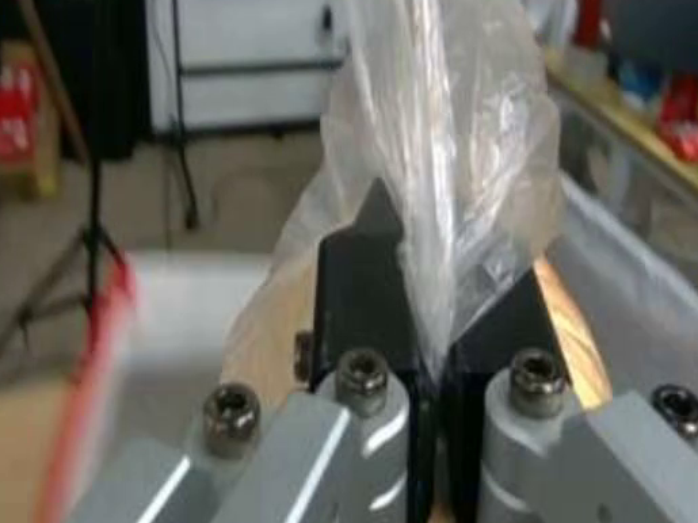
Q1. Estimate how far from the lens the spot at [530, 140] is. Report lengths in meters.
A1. 0.13 meters

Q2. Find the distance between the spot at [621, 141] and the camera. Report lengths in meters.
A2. 1.25 meters

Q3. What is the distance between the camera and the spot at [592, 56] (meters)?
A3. 1.47 meters

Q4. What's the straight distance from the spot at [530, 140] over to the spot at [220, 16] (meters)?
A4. 2.57 meters

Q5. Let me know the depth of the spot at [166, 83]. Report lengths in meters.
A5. 2.58 meters

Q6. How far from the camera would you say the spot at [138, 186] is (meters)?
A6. 2.37 meters

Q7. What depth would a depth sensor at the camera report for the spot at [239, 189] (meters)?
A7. 2.44 meters

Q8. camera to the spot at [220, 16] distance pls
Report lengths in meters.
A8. 2.55 meters

